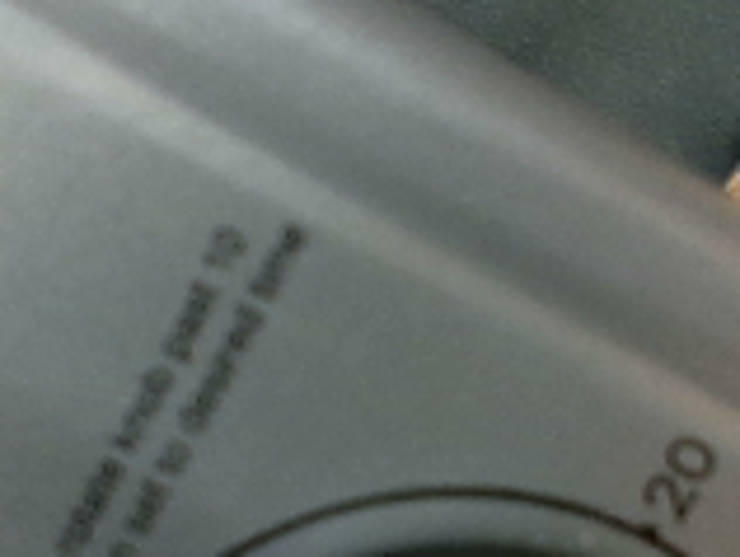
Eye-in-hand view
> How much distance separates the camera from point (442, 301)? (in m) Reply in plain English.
Depth: 0.070 meters.
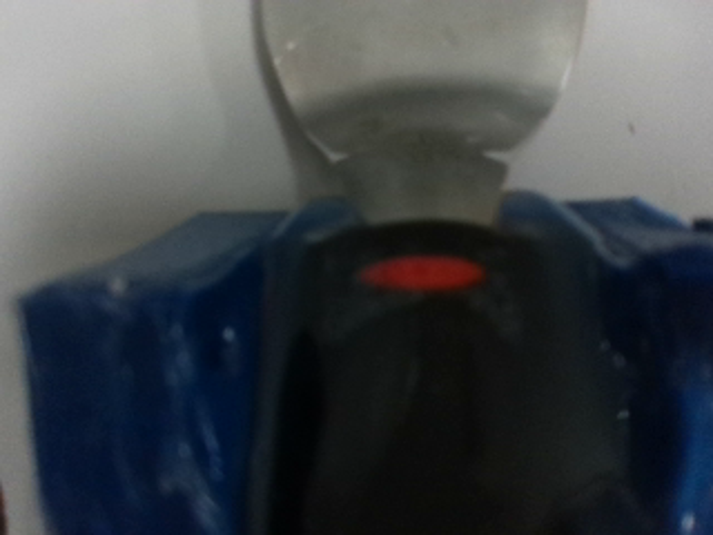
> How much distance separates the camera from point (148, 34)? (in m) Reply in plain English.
Depth: 0.268 meters.
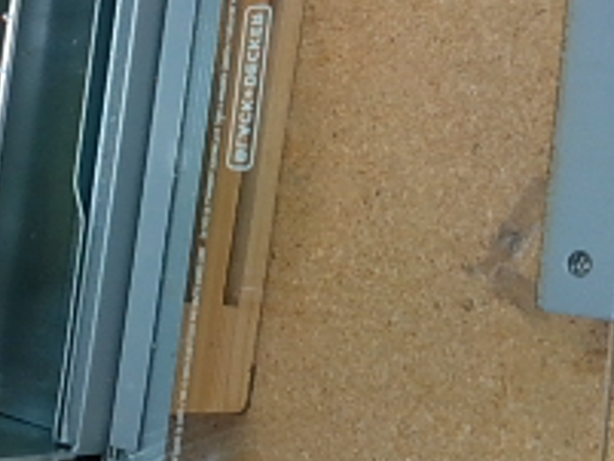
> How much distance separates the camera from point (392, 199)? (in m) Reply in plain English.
Depth: 0.363 meters.
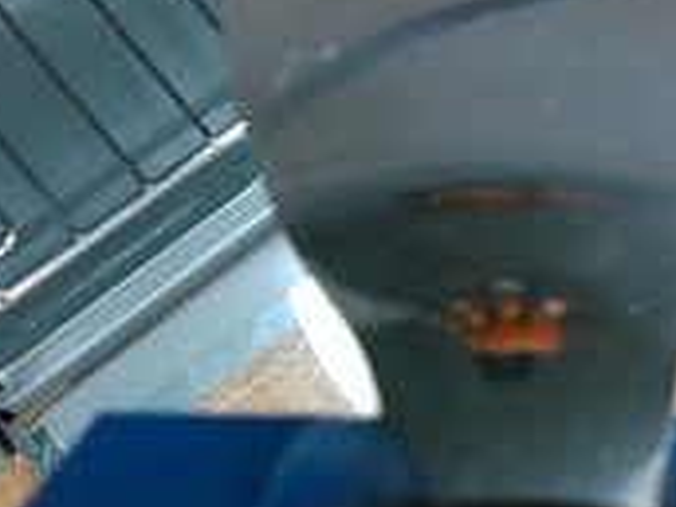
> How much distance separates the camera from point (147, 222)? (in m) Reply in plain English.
Depth: 0.310 meters.
